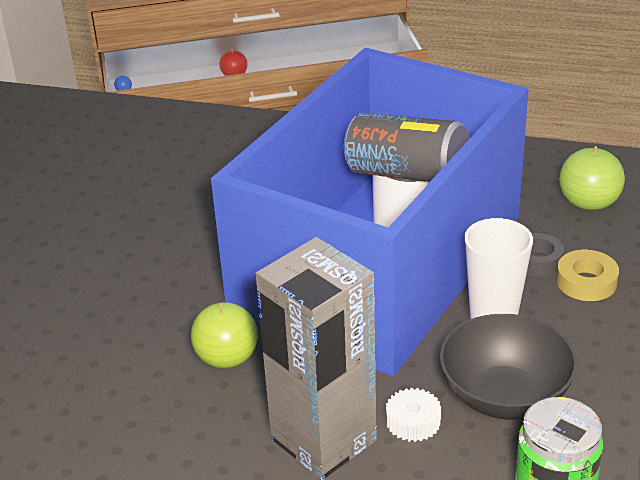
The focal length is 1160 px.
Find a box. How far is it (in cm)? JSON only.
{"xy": [319, 355], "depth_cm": 94.1}
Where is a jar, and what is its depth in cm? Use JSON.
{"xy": [559, 442], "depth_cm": 92.0}
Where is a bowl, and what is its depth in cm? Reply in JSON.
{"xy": [507, 363], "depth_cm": 112.9}
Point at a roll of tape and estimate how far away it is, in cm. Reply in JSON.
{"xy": [548, 261], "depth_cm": 123.4}
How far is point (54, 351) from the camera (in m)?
1.18
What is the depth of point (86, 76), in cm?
356.5
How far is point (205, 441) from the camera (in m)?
1.07
